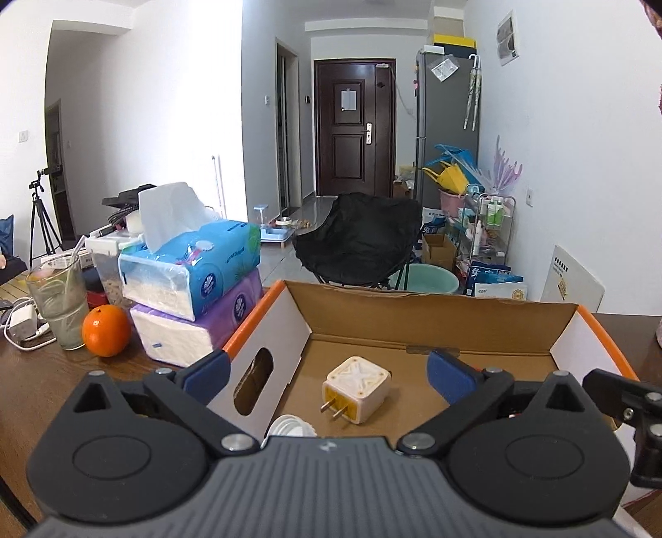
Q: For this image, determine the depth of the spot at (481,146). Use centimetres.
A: 223.7
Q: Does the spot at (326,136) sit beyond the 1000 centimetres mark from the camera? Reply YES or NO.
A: NO
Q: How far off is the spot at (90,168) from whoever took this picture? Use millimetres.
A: 2662
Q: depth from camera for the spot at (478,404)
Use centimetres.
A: 7.1
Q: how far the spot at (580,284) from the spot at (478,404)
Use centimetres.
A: 118.9
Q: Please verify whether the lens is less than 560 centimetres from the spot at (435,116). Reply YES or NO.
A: YES
